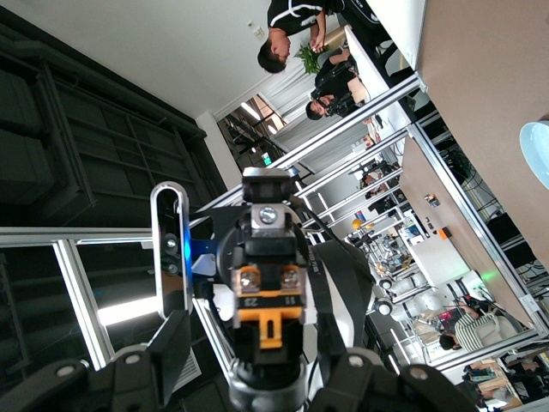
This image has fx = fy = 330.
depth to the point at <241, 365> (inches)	6
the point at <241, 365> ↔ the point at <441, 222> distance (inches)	105
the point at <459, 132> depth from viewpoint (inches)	42
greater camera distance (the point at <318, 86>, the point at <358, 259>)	point at <318, 86>
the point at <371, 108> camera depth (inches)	47
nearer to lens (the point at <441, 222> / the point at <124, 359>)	point at <124, 359>
